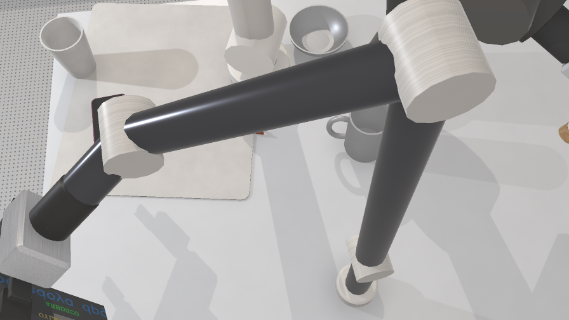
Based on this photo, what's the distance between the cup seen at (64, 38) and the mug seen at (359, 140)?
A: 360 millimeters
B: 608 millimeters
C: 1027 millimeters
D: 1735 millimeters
B
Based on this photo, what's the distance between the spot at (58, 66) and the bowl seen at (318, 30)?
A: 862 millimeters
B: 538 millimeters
B
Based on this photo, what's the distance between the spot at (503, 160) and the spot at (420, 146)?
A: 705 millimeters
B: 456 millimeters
A
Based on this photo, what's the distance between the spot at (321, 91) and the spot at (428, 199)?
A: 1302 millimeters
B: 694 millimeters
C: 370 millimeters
B
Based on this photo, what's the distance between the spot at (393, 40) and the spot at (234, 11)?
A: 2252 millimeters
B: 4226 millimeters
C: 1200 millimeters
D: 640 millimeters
D
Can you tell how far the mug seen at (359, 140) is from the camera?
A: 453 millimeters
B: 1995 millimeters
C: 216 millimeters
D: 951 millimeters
D
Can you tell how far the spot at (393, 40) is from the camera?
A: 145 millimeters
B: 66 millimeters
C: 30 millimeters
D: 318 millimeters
D
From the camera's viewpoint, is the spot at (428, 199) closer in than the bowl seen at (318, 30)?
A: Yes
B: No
A
